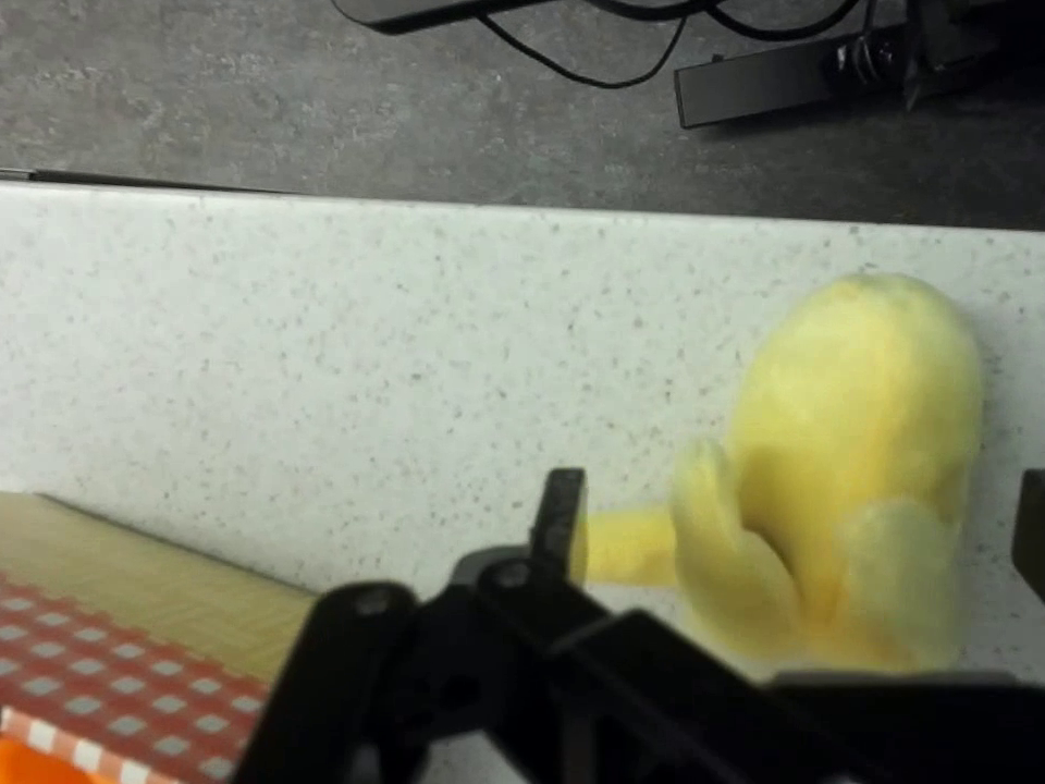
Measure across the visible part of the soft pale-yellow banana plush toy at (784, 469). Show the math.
Actual size ≈ 7.7 cm
Endpoints: (765, 666), (801, 304)
Size in the image = √((801 − 765)² + (666 − 304)²) = 364 px
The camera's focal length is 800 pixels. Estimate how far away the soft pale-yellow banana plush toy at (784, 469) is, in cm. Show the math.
Depth = focal length × actual size ÷ size in the image = 800 × 7.7 ÷ 364 = 16.9 cm
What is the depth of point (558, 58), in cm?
120.2
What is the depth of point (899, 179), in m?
1.072
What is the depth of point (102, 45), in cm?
139.4
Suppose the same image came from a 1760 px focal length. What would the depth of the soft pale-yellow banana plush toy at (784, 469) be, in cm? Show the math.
Depth = focal length × actual size ÷ size in the image = 1760 × 7.7 ÷ 364 = 37.2 cm
